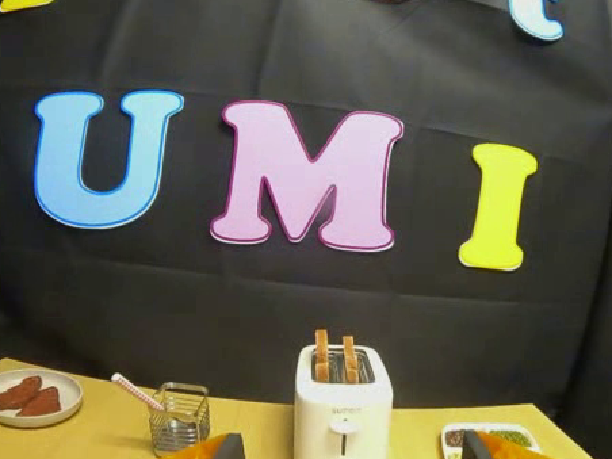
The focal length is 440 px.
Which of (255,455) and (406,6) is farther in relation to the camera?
(406,6)

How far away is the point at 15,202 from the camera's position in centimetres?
80.7

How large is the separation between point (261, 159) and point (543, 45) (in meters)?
0.741

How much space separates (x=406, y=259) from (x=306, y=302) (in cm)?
21.8

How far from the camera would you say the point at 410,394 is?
849mm

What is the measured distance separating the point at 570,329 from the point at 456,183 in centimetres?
48.4

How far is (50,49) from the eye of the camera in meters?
0.805

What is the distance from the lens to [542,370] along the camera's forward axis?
34.27 inches

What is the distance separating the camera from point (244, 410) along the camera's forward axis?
715mm

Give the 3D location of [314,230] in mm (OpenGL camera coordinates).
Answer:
(16, -3, -837)

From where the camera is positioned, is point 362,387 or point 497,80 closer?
point 362,387

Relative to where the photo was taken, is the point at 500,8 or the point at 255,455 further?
the point at 500,8

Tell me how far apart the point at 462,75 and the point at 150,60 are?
654 mm

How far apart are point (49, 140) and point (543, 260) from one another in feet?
3.613

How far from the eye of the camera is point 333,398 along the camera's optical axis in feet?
1.601

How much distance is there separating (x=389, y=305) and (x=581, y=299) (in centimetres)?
47.7

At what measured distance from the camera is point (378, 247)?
84.4 cm

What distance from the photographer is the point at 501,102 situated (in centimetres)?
86.7

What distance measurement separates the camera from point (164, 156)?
2.690 ft

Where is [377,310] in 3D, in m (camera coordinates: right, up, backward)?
(0.137, -0.181, -0.842)

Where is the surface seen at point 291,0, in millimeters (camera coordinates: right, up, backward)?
(-45, 565, -837)
